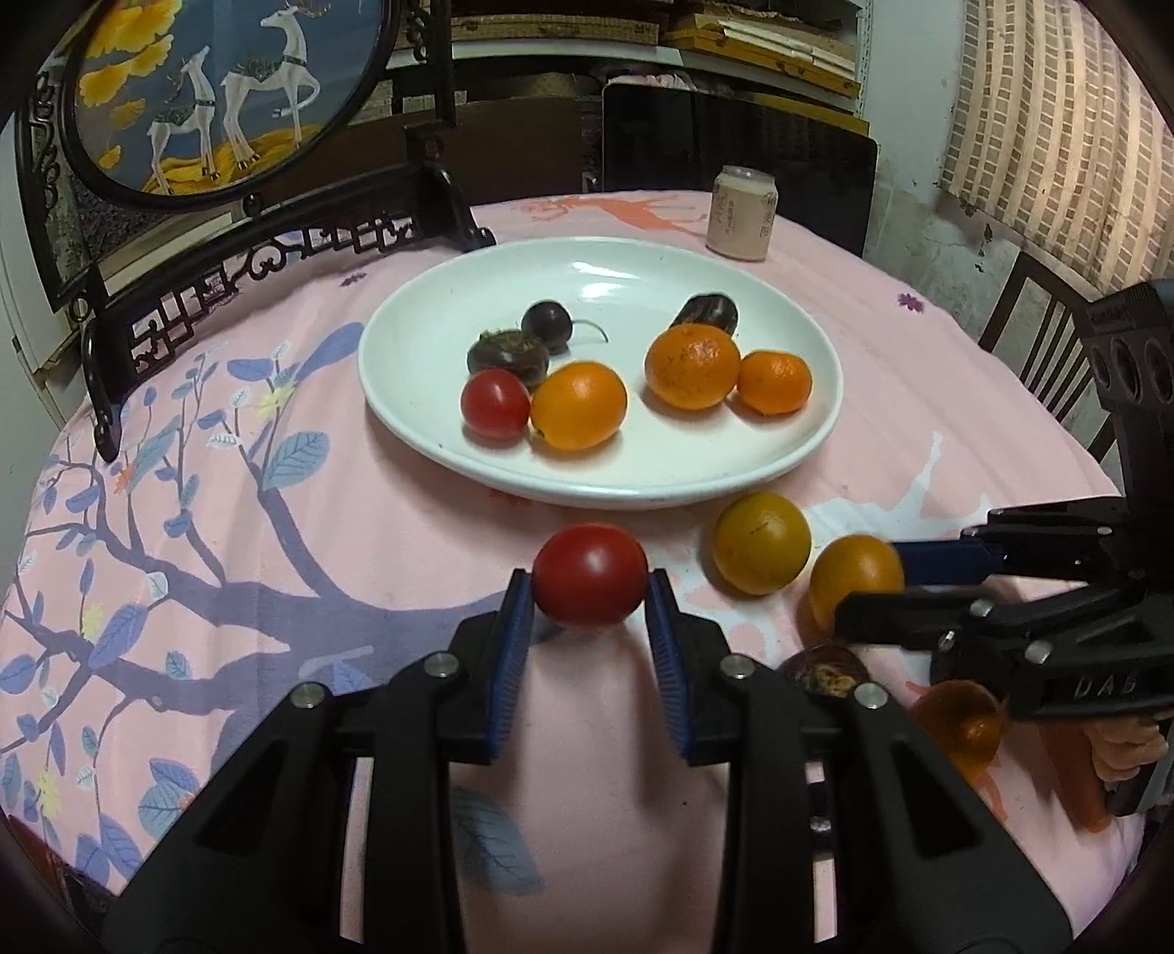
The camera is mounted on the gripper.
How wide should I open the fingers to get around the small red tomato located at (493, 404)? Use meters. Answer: 0.029 meters
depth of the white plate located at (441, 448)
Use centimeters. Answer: It's 14.7 centimeters away.
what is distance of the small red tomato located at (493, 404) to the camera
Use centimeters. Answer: It's 17.7 centimeters away.
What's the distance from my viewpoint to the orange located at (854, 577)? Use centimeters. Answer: It's roughly 12.7 centimeters from the lens.
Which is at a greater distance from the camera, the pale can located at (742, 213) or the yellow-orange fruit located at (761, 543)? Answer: It would be the pale can.
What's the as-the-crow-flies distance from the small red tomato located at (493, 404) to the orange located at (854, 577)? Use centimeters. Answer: About 14.9 centimeters.
